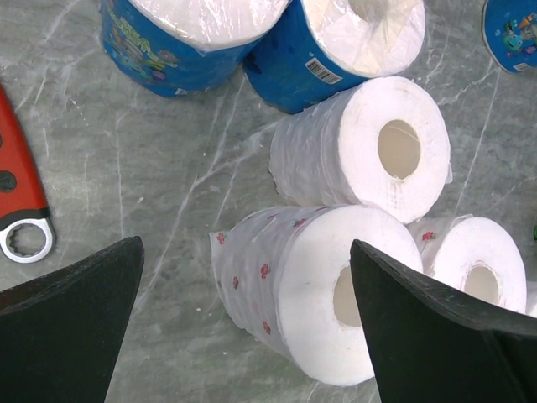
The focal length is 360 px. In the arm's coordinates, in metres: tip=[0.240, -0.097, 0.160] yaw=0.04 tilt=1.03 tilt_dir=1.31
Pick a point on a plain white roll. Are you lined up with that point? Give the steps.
Plain white roll: at (361, 150)
Spot straight below the gripper: (169, 238)
Gap right in the image ≈ 0.100 m
Gap up in the image ≈ 0.058 m
Image right, in the arm's axes = (cos(yaw), sin(yaw)) = (cos(0.04), sin(0.04)) = (0.999, 0.040)
Image up, in the arm's axes = (-sin(yaw), cos(yaw)) = (-0.040, 0.999)
Move = gap right × image right + gap up × image up = 0.100 × (0.999, 0.040) + 0.058 × (-0.040, 0.999) = (0.098, 0.062) m
Goal = tip + move = (0.240, -0.097) + (0.098, 0.062) = (0.338, -0.035) m
Length of the move = √(0.098² + 0.062²) = 0.116 m
Lined up (within 0.02 m)? 0.116 ≥ 0.02, so no
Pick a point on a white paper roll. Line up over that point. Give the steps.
White paper roll: at (282, 255)
Spot straight below the gripper: (169, 238)
Gap right in the image ≈ 0.040 m
Gap up in the image ≈ -0.008 m
Image right, in the arm's axes = (cos(yaw), sin(yaw)) = (cos(0.04), sin(0.04)) = (0.999, 0.040)
Image up, in the arm's axes = (-sin(yaw), cos(yaw)) = (-0.040, 0.999)
Move = gap right × image right + gap up × image up = 0.040 × (0.999, 0.040) + (-0.008) × (-0.040, 0.999) = (0.040, -0.006) m
Goal = tip + move = (0.240, -0.097) + (0.040, -0.006) = (0.280, -0.103) m
Length of the move = √(0.040² + (-0.006)²) = 0.040 m
Lined up before the move (within 0.02 m)? 0.040 ≥ 0.02, so no
